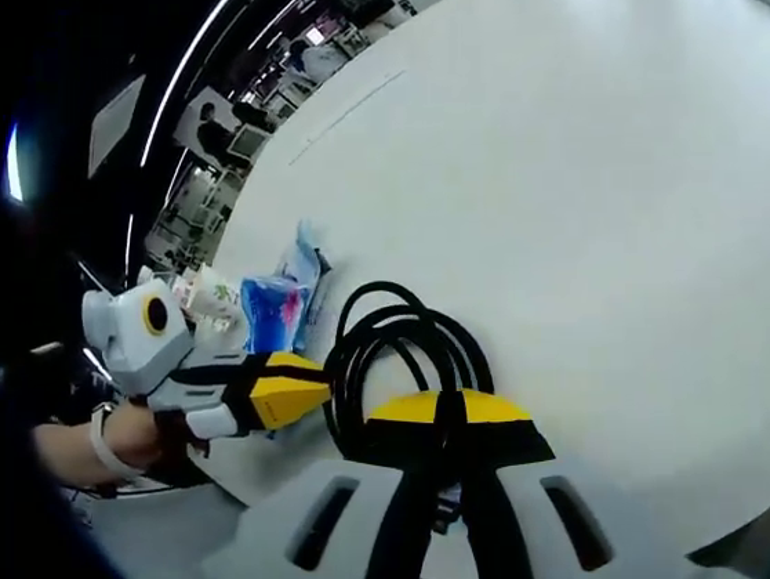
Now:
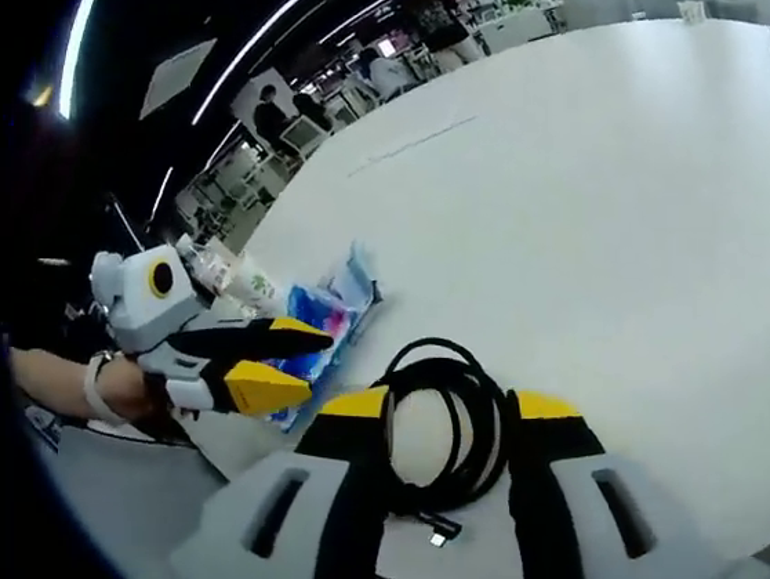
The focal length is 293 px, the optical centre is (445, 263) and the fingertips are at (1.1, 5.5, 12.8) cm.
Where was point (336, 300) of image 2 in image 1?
[291, 283]
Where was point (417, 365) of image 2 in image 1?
[363, 323]
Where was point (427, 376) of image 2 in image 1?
[378, 334]
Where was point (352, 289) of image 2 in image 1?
[303, 267]
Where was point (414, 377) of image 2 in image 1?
[366, 338]
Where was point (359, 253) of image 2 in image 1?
[306, 231]
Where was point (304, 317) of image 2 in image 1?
[259, 309]
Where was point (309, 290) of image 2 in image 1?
[260, 280]
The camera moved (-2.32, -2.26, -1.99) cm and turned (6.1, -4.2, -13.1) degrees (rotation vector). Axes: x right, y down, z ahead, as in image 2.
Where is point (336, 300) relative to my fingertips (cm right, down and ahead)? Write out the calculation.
Same point in image 1: (291, 283)
Lens distortion: too large to triangulate
Depth ≈ 25.2 cm
Right of the camera ≈ -9.9 cm
Down from the camera ≈ 3.3 cm
From the fingertips = (right, down, depth) - fingertips = (-9.9, 3.3, 25.2) - (1.1, 5.5, 12.8) = (-11.0, -2.2, 12.4) cm
If I closed now, would that point be between the fingertips? no
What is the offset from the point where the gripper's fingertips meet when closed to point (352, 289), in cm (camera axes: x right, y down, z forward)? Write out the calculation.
Same point in image 1: (303, 267)
Lens distortion: too large to triangulate
Depth ≈ 28.1 cm
Right of the camera ≈ -9.3 cm
Down from the camera ≈ 2.6 cm
From the fingertips = (right, down, depth) - fingertips = (-9.3, 2.6, 28.1) - (1.1, 5.5, 12.8) = (-10.4, -2.9, 15.3) cm
If I closed now, would that point be between the fingertips? no
